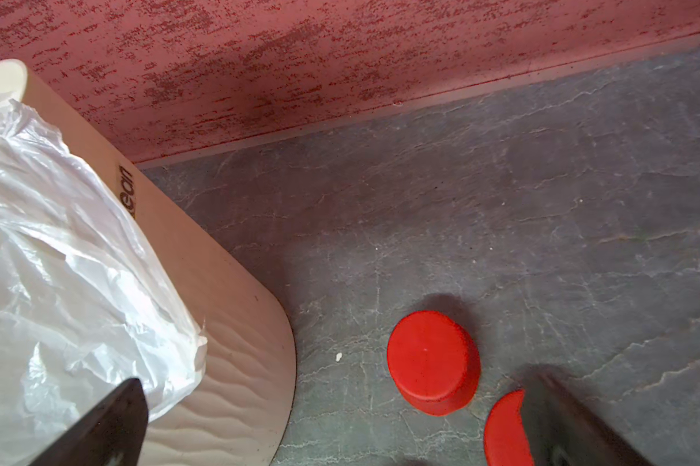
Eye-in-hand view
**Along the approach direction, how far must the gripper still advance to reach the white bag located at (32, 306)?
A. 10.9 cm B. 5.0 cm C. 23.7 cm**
B. 5.0 cm

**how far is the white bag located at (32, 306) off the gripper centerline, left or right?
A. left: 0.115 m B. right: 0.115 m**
A. left: 0.115 m

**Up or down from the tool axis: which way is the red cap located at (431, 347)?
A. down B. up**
A. down

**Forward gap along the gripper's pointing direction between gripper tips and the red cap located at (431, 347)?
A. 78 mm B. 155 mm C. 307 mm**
B. 155 mm

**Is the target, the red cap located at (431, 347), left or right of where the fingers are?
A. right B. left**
A. right

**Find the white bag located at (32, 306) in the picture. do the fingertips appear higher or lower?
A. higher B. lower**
B. lower

